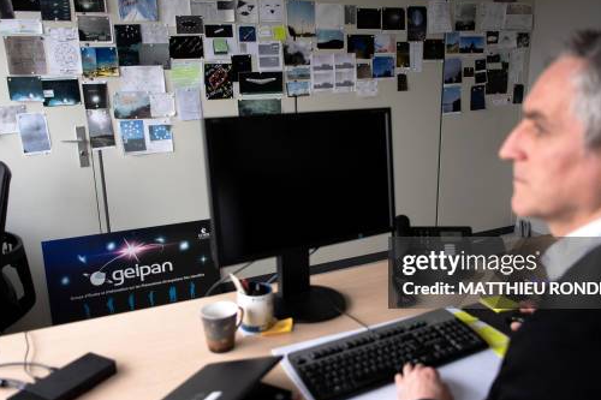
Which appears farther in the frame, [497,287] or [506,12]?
[506,12]

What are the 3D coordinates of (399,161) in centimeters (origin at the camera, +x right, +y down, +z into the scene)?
(76, -29, 358)

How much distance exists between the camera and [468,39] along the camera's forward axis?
11.9ft

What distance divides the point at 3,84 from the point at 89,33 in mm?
514

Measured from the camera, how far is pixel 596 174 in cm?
73

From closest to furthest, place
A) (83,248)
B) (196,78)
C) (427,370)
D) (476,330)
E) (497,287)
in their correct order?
1. (427,370)
2. (476,330)
3. (497,287)
4. (83,248)
5. (196,78)

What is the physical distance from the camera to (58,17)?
8.42 feet

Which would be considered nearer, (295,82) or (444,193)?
(295,82)

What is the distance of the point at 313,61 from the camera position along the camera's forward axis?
319 centimetres

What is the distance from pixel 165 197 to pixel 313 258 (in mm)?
1148

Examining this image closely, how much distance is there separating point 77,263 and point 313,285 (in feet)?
4.85

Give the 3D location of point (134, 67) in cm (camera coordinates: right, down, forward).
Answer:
(-96, -76, 277)

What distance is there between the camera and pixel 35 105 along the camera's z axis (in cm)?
261

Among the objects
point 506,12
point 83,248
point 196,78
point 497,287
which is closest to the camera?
point 497,287

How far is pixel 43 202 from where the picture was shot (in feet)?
8.98

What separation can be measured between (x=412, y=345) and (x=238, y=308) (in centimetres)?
45

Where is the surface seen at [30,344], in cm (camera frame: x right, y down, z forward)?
(-69, 37, 125)

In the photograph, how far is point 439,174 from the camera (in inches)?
148

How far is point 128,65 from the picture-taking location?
9.03ft

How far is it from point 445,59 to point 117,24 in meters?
2.32

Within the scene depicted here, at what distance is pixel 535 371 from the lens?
682mm

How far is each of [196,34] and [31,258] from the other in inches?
63.0

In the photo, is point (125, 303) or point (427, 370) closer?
point (427, 370)
